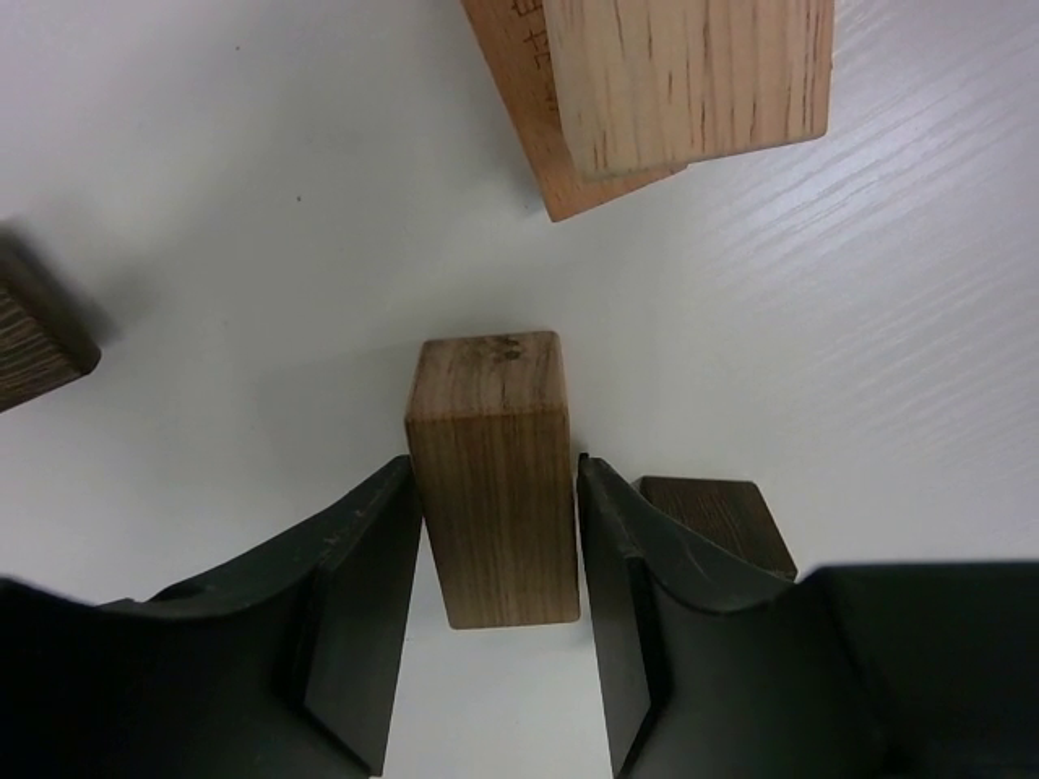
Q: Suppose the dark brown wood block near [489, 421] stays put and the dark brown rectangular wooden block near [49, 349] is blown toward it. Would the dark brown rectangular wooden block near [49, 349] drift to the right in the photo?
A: Yes
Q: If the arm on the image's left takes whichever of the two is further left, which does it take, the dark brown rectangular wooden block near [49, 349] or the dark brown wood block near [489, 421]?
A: The dark brown rectangular wooden block
